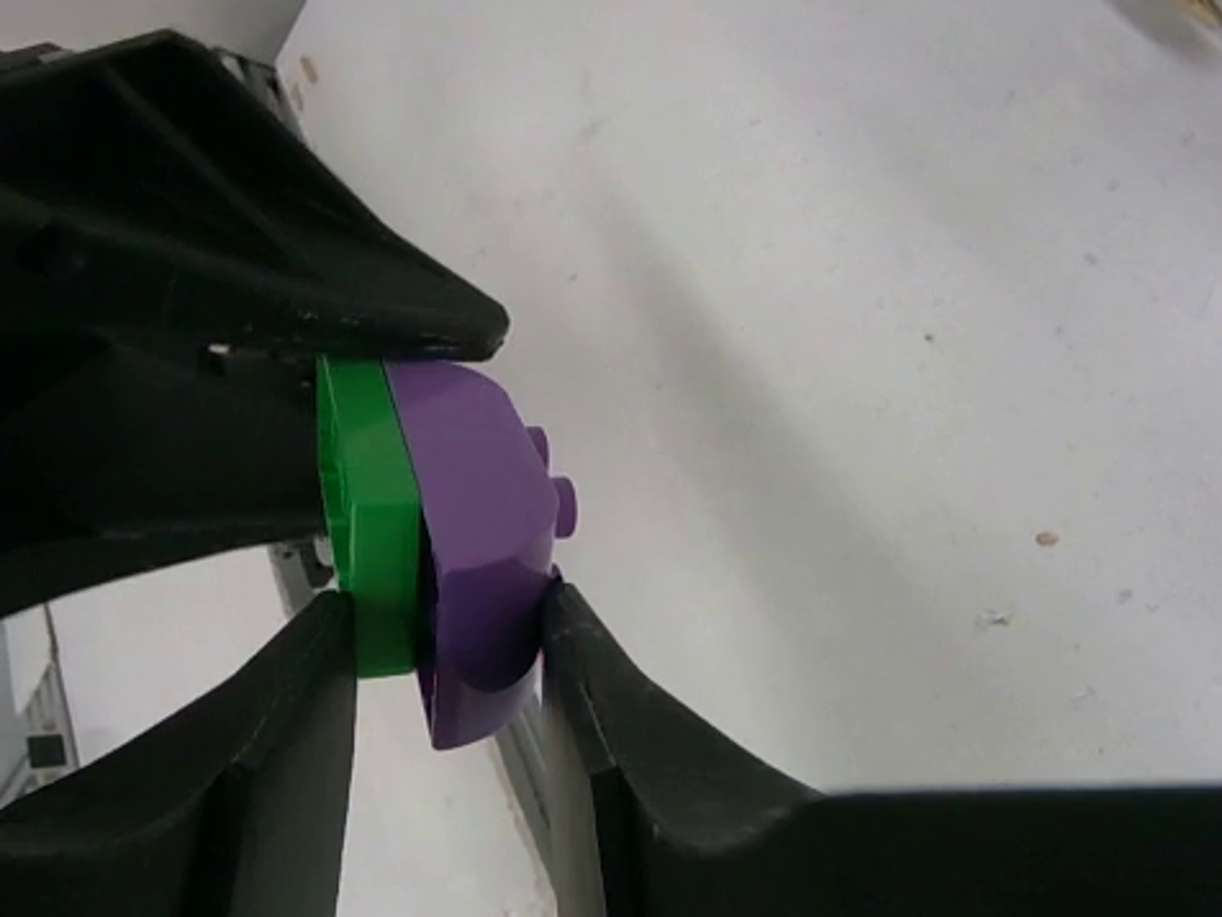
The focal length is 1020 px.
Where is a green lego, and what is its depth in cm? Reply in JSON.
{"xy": [370, 494], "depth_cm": 13.8}
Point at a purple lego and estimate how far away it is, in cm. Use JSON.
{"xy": [491, 502], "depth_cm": 13.8}
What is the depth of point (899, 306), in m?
0.322
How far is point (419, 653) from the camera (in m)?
0.147
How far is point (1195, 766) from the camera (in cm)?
25.1
